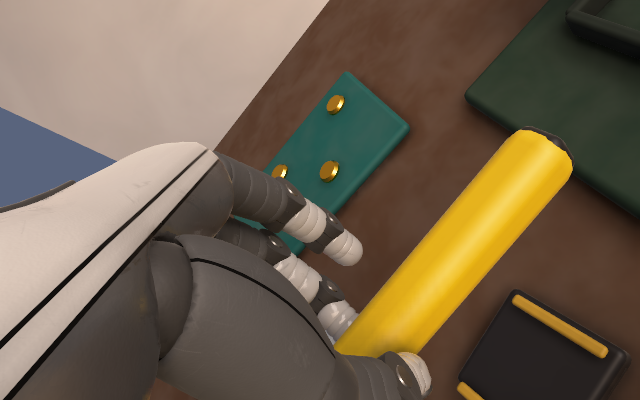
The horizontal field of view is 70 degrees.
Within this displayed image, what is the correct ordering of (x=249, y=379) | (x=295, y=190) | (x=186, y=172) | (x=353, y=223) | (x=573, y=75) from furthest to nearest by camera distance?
1. (x=353, y=223)
2. (x=573, y=75)
3. (x=295, y=190)
4. (x=186, y=172)
5. (x=249, y=379)

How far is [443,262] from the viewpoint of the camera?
153mm

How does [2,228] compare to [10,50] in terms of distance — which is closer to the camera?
[2,228]

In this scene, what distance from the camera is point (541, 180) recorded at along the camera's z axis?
0.149 m

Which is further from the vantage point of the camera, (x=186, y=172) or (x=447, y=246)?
(x=447, y=246)

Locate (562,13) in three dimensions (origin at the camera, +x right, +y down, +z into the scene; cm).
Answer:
(16.1, -12.4, 30.3)

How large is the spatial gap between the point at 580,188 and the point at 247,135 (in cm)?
40.5

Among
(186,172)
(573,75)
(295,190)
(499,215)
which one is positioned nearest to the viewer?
(186,172)

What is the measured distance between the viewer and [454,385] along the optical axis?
0.885 ft

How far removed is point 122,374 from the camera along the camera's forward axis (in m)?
0.065

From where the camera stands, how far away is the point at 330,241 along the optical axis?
0.189 meters

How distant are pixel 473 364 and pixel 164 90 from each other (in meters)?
1.261

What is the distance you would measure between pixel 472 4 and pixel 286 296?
0.374m

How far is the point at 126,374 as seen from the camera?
0.066 meters

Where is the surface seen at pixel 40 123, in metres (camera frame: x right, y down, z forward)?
(-0.764, -0.209, 1.250)

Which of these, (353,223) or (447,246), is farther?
(353,223)

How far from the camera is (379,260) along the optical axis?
0.348 m

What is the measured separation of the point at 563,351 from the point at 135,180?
21.7cm

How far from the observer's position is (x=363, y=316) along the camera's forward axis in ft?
0.538

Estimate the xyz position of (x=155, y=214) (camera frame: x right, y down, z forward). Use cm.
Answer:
(-3.2, 0.3, 9.0)

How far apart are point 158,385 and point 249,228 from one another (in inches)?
15.84

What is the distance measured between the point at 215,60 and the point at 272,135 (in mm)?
887

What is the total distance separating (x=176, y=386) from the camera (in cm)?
8.7
